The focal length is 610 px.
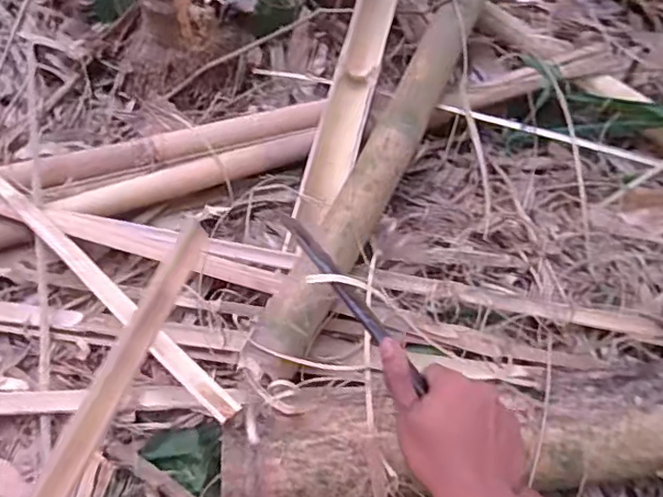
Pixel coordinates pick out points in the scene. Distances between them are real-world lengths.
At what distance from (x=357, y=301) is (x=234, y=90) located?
1.974 ft

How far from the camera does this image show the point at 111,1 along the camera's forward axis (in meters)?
1.07

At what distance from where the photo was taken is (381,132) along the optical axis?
32.95 inches

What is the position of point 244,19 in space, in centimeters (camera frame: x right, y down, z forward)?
(-15.2, -39.7, 103.4)

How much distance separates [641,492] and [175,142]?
2.464 feet

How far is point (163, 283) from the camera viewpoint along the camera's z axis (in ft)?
1.58

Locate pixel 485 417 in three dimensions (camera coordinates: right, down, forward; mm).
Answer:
(117, 128, 481)

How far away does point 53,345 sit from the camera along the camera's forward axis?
2.344ft

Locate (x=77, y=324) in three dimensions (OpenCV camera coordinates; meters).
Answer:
(-0.315, 0.092, 0.755)

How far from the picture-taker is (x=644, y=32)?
3.730 feet

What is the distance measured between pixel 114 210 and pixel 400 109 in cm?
42.0

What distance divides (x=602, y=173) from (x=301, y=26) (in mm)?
534

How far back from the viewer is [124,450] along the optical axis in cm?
68.3

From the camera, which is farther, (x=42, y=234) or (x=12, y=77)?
(x=12, y=77)

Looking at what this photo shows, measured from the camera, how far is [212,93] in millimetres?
1004

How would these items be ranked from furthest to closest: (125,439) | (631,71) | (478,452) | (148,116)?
(631,71), (148,116), (125,439), (478,452)

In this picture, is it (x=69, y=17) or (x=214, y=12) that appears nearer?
(x=214, y=12)

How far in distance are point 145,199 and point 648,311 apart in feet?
2.25

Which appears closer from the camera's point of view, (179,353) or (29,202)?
(179,353)

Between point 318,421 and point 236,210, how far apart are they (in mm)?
352

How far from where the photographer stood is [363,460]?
61.0 cm

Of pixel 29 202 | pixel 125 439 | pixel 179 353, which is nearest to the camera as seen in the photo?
pixel 179 353

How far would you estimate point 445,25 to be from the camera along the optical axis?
0.94 meters
